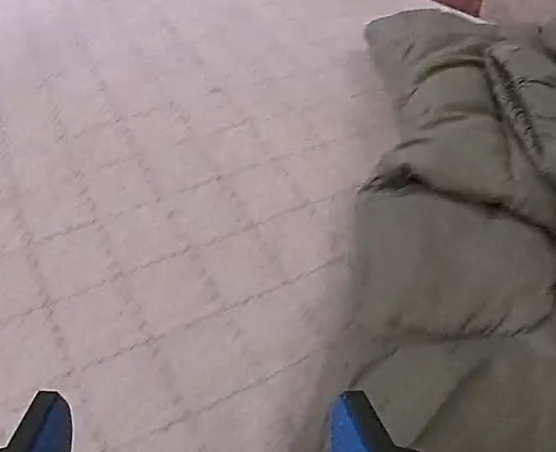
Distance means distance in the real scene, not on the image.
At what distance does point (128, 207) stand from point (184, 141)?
0.059 meters

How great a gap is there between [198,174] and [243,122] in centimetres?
5.5

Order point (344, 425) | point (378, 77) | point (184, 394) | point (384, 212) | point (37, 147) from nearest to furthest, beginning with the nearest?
point (344, 425) < point (184, 394) < point (384, 212) < point (37, 147) < point (378, 77)

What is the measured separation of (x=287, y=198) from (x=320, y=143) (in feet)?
0.176

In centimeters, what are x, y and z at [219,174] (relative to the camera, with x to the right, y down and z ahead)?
(-3.0, -2.7, 27.6)

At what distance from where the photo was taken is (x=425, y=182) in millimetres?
252

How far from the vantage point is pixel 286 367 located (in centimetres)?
20.6

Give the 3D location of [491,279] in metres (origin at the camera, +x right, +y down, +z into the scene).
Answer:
(0.095, 0.022, 0.220)

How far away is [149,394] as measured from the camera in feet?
0.620

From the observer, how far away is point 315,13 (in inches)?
17.14

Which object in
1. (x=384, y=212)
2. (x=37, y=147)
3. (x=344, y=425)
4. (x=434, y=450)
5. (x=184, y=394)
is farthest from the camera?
(x=37, y=147)

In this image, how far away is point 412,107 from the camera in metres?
0.278

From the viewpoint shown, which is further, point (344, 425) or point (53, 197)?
point (53, 197)

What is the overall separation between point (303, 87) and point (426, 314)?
0.198 m

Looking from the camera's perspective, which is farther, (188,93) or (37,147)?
(188,93)

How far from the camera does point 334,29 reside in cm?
42.1

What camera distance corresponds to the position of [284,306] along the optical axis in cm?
22.6

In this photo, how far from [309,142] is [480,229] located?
0.373ft

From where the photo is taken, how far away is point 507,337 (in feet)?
0.656

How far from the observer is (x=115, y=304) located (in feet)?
0.696

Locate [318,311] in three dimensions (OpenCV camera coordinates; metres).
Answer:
(0.018, 0.037, 0.227)

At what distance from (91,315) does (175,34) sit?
0.804 feet

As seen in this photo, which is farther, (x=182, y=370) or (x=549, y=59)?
(x=549, y=59)
